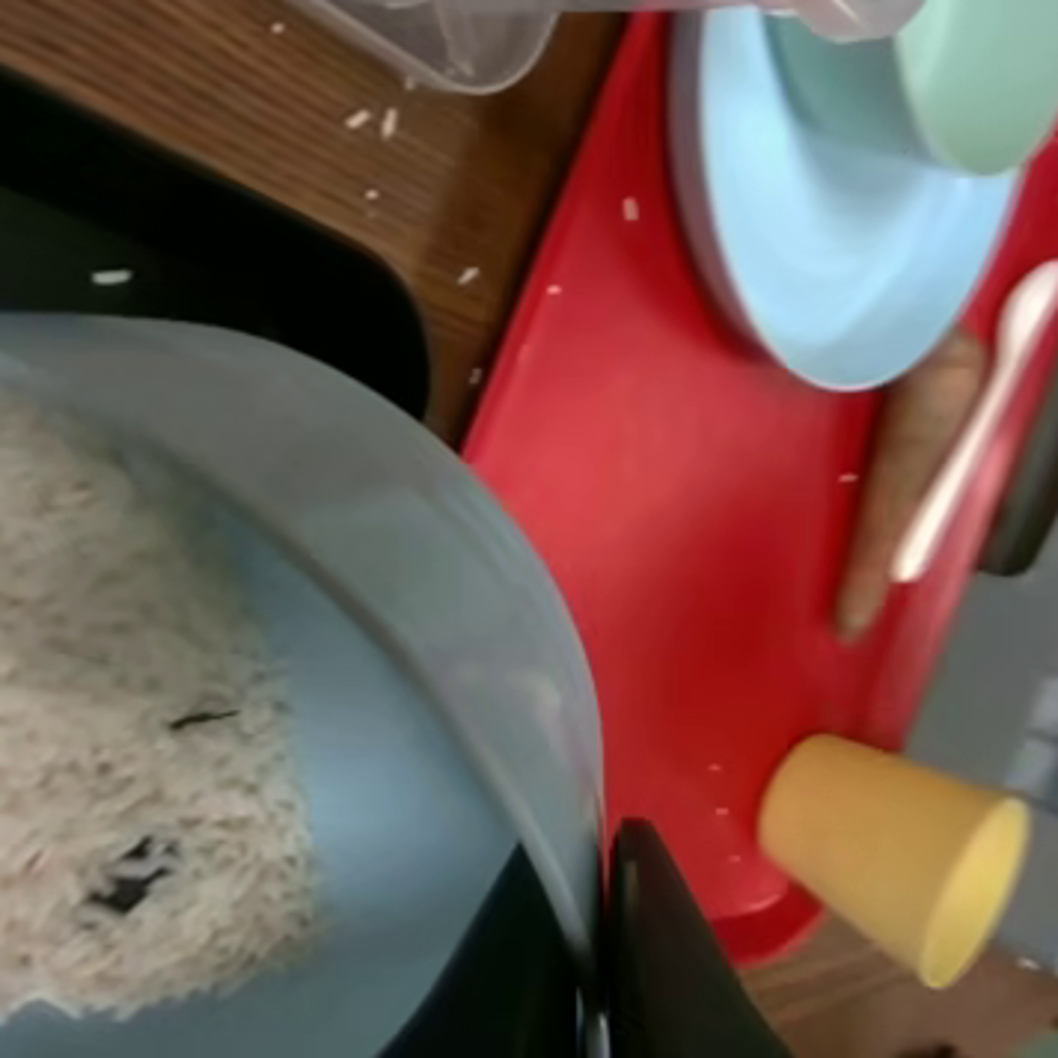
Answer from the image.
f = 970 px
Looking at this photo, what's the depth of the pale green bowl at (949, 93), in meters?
0.295 meters
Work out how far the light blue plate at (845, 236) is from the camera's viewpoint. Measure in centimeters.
31.3 centimeters
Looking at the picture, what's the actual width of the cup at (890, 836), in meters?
0.064 meters
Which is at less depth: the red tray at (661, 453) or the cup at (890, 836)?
The red tray
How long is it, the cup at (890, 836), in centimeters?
9.9 centimeters
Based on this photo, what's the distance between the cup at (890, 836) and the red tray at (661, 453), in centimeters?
17.3 centimeters
